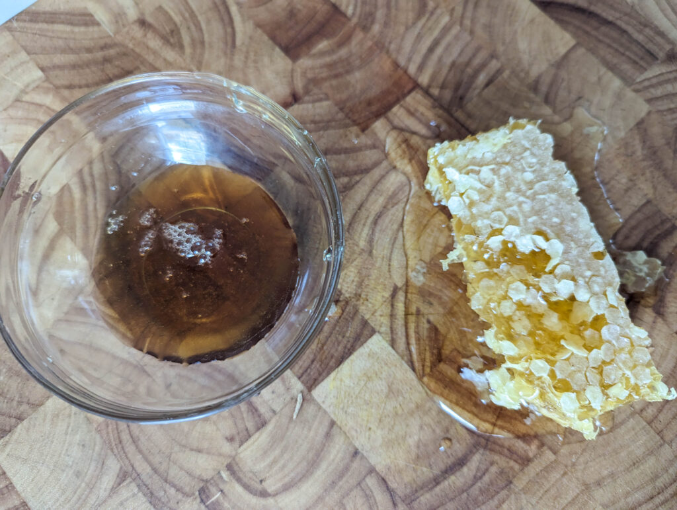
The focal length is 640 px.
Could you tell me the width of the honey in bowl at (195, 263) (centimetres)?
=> 6.3
